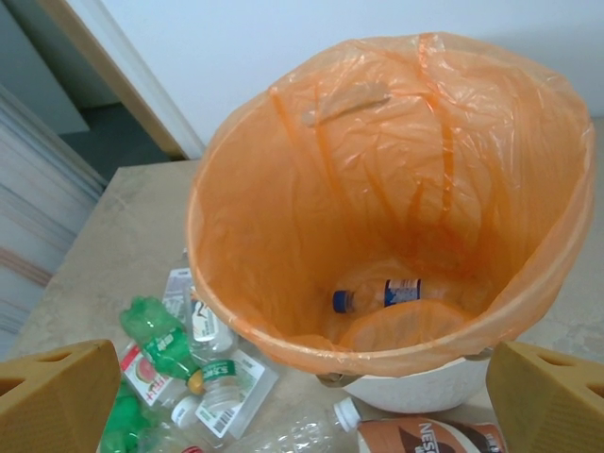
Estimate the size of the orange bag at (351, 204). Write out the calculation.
Physical span ≈ 25.0 cm
Opposite edges: (189, 204), (592, 204)
Span in the image = 592 − 189 = 403 px
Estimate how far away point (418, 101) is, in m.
0.34
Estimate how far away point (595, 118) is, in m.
0.56
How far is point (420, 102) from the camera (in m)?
0.34
